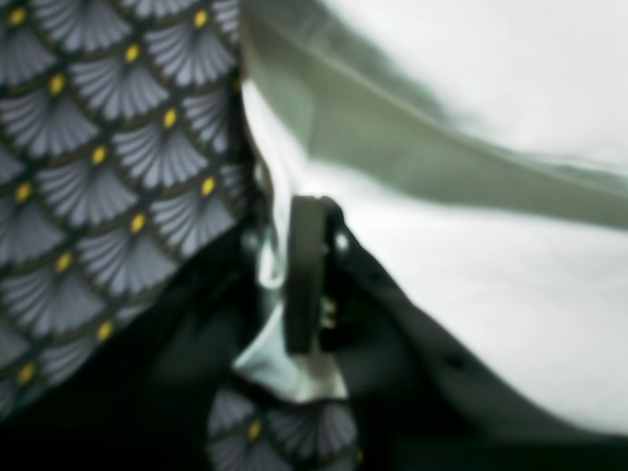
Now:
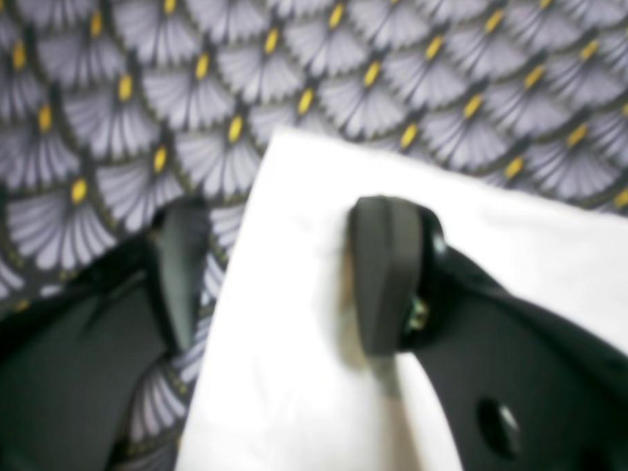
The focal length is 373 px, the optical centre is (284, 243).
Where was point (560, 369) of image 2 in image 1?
on the gripper
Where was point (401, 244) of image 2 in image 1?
moved
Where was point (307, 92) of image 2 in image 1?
out of view
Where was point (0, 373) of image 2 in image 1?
on the gripper
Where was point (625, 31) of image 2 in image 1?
out of view
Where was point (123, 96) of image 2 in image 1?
out of view
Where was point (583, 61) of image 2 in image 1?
out of view
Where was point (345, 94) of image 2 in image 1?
out of view
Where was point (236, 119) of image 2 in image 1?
out of view
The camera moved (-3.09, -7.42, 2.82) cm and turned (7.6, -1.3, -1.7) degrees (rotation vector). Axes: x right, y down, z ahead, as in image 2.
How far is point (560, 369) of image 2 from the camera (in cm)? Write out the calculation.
Same point in image 1: it moves with the camera, so can't triangulate
Depth ~ 5.5 cm
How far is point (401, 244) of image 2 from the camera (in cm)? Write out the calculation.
Same point in image 1: it moved, so can't triangulate
Depth ~ 8.2 cm
